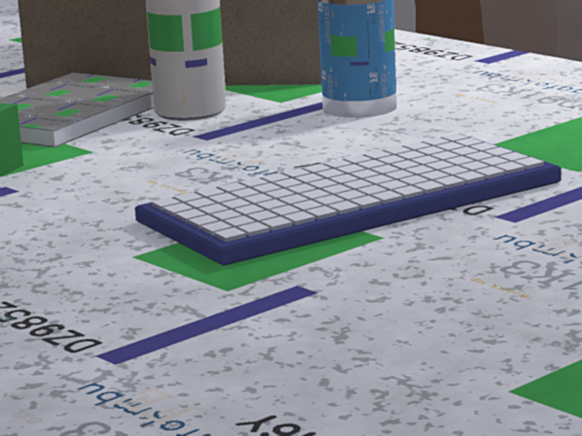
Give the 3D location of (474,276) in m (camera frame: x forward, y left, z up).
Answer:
(1.208, -0.122, -0.039)

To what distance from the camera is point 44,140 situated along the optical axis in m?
1.58

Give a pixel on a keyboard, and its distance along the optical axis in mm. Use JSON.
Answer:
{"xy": [343, 197], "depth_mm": 1336}

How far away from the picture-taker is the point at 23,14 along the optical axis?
1.77m

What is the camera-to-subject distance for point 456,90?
1695 millimetres

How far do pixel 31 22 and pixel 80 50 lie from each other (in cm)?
5.5

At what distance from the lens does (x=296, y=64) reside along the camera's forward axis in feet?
5.71

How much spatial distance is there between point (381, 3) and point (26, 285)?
500 millimetres

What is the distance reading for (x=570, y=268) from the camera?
121.4 cm

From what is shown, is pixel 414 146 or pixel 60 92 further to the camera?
pixel 60 92

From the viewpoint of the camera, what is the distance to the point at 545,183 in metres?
1.39

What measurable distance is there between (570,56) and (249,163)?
0.65 m

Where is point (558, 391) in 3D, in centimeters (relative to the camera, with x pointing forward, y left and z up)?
(102.2, -15.0, -9.7)

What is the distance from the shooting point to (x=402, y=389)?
103.6 centimetres

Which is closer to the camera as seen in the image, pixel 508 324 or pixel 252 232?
pixel 508 324

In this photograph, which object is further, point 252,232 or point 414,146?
point 414,146

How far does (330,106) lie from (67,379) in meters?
0.61

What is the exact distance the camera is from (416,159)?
55.93 inches
